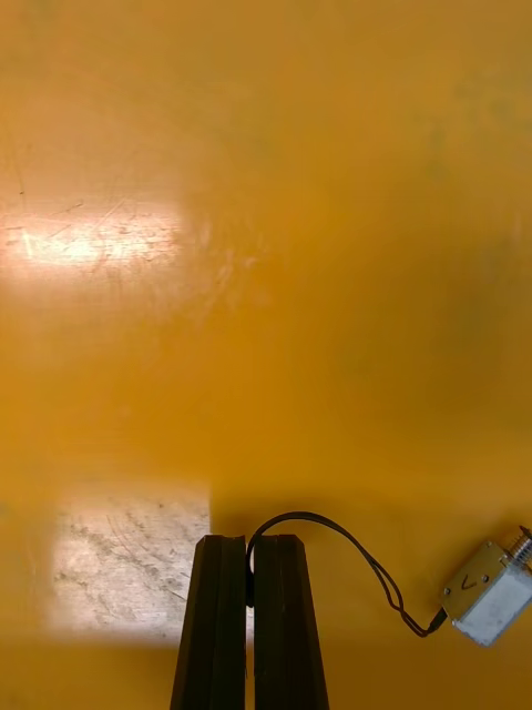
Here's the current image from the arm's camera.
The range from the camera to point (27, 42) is 90 millimetres.
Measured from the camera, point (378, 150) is 91 millimetres away.
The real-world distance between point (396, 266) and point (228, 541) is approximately 71 millimetres.
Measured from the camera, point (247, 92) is 90 millimetres away.
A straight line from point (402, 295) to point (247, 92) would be 55 millimetres long.
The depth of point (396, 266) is 96 millimetres.
